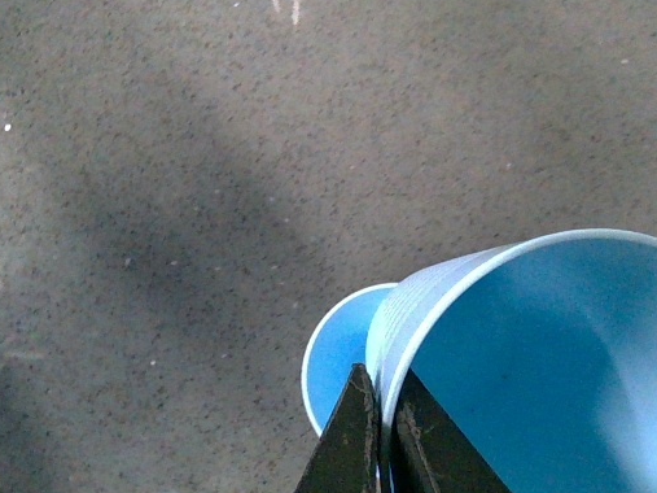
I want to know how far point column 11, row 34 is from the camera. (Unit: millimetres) 342 millimetres.
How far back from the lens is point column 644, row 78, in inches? 12.5 inches.
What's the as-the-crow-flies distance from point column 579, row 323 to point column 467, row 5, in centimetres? 26.5 centimetres.
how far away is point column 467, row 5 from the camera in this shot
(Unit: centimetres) 33.7 centimetres.
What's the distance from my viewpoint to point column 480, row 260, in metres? 0.095 metres.
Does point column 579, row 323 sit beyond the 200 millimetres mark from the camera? No.
